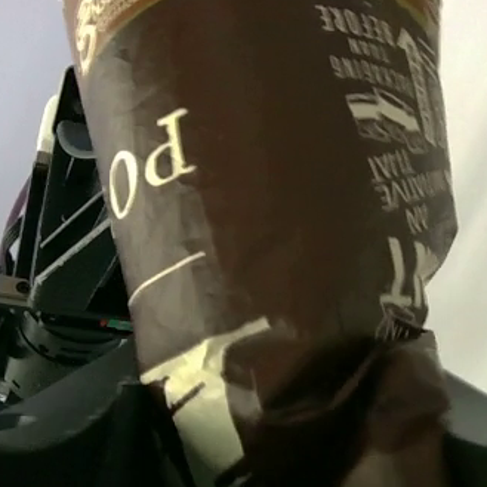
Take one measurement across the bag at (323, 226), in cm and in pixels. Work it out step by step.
Actual size ≈ 5.7 cm
Endpoints: (116, 242), (455, 217)
Apparent size = √((455 - 116)² + (242 - 217)²) = 340 px
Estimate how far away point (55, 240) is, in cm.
21.6
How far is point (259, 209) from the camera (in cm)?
8.0
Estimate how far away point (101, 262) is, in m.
0.20
